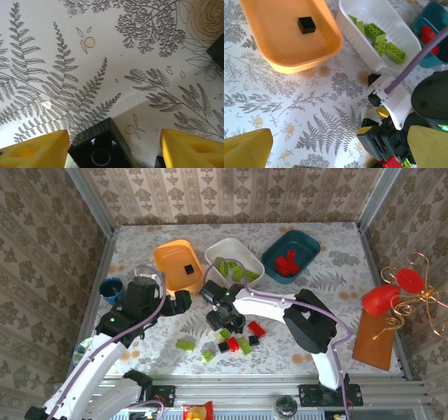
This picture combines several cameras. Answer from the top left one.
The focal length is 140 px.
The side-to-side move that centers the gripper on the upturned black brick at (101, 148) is 0.9 centimetres left.
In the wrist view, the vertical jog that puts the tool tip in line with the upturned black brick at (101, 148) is 0.3 centimetres down.
